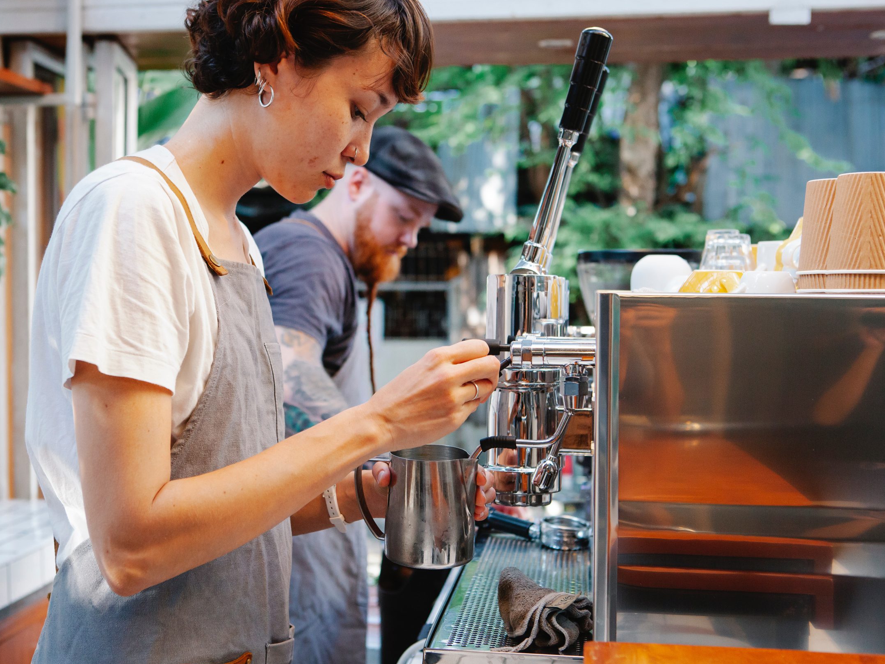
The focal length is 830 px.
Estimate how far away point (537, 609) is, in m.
0.874
